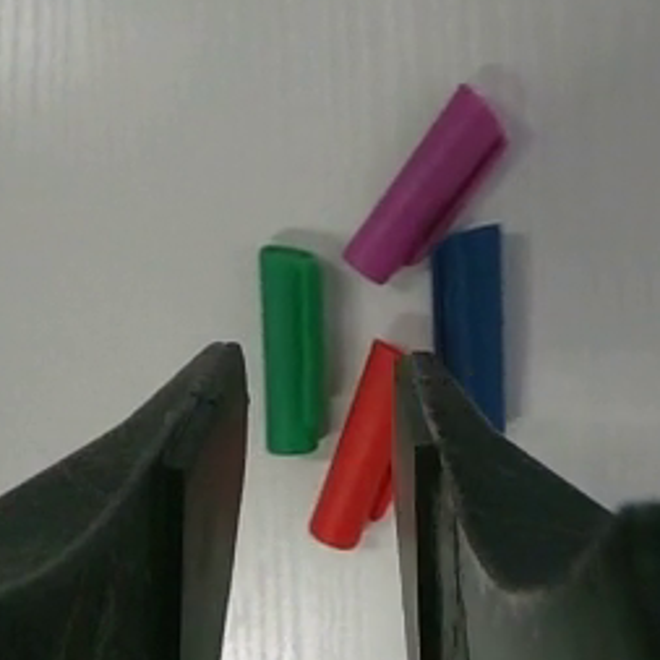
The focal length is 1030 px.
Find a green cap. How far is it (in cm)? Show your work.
Location: (290, 275)
Endpoints: (289, 248), (298, 451)
Size in pixels = √((298 − 289)² + (451 − 248)²) = 203 px
Real size ≈ 4.1 cm
Distance = focal length × real size / size in pixels = 1030 × 4.1 / 203 = 20.8 cm
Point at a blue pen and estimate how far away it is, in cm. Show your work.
Location: (470, 256)
Endpoints: (434, 328), (501, 327)
Size in pixels = √((501 − 434)² + (328 − 327)²) = 67 px
Real size ≈ 1.3 cm
Distance = focal length × real size / size in pixels = 1030 × 1.3 / 67 = 20.0 cm
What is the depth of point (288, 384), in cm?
20.4
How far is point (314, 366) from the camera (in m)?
0.203
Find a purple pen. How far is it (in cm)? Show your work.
Location: (463, 144)
Endpoints: (370, 276), (490, 106)
Size in pixels = √((490 − 370)² + (276 − 106)²) = 208 px
Real size ≈ 4.0 cm
Distance = focal length × real size / size in pixels = 1030 × 4.0 / 208 = 19.8 cm
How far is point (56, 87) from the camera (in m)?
0.219
